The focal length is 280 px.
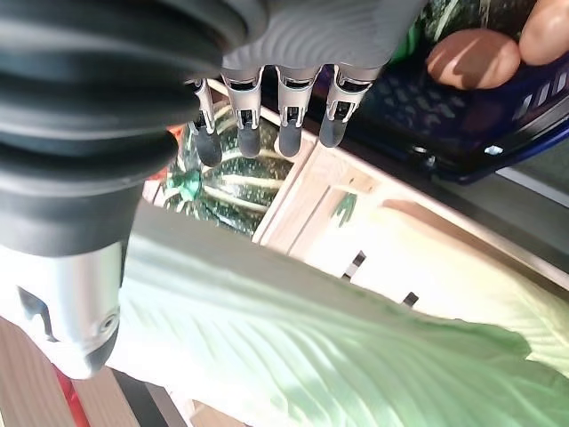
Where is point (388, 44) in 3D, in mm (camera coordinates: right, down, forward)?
(32, -49, 77)

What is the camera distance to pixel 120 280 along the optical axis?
77 millimetres

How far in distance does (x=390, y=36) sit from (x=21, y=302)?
10.8 cm

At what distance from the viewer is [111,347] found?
8.5 centimetres

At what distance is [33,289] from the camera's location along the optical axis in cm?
6.0

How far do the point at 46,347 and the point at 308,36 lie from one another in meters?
0.100

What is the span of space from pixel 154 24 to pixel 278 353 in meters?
0.112

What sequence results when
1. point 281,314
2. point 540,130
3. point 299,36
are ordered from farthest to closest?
point 540,130 > point 281,314 > point 299,36

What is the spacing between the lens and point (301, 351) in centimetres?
11.5

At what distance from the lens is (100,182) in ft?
0.169

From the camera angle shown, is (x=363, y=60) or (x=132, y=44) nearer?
(x=132, y=44)

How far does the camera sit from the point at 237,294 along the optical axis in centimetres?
12.0

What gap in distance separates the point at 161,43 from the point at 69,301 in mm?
58

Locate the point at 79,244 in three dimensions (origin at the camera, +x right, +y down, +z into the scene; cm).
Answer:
(-4.0, 0.4, 5.9)

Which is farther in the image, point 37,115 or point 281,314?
point 281,314

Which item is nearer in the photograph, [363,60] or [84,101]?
[84,101]

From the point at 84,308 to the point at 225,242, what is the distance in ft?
0.217

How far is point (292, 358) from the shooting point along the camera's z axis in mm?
115

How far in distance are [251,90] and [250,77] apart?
0.039 ft

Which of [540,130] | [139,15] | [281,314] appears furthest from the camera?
[540,130]

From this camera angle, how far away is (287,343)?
0.116 metres

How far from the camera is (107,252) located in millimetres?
65

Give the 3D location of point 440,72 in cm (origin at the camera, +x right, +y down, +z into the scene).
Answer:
(22.6, -20.6, 37.8)
